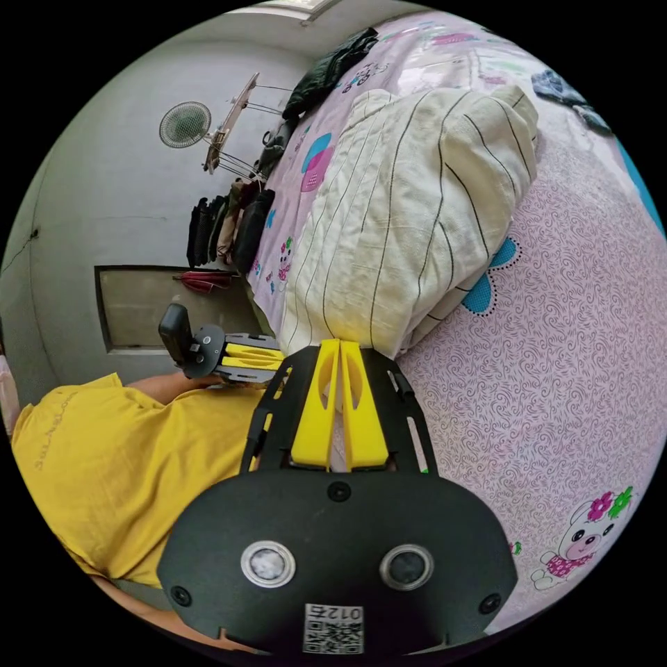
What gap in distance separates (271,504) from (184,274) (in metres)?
2.029

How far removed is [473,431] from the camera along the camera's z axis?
0.428ft

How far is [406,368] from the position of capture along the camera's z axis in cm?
19.1

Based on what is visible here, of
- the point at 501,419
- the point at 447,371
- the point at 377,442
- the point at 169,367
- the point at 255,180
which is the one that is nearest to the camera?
the point at 377,442

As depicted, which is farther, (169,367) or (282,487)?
(169,367)

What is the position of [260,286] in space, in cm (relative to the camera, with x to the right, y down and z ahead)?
(-25.0, -18.4, 61.3)

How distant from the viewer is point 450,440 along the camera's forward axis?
0.146 metres

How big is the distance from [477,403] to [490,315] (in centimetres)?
7.3

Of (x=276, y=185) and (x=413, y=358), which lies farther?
(x=276, y=185)

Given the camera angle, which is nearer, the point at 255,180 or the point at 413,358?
the point at 413,358

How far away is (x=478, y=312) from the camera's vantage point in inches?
5.32

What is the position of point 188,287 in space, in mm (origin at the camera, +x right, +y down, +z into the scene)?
(-1397, -515, 1510)

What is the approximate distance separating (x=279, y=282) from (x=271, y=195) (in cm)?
46.3

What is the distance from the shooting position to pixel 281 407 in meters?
0.075

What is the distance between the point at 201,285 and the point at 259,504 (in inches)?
77.85

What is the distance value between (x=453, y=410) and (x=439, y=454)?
1.83 inches

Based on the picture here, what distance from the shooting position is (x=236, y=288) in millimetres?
1789

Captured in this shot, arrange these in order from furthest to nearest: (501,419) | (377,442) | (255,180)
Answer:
1. (255,180)
2. (501,419)
3. (377,442)

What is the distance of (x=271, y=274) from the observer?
0.542 meters

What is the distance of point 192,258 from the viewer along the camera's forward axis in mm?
1009

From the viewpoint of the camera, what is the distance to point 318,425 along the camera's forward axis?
0.226 ft

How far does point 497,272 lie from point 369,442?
0.523 ft

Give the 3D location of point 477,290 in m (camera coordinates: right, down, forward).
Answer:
(0.119, -0.042, 0.135)
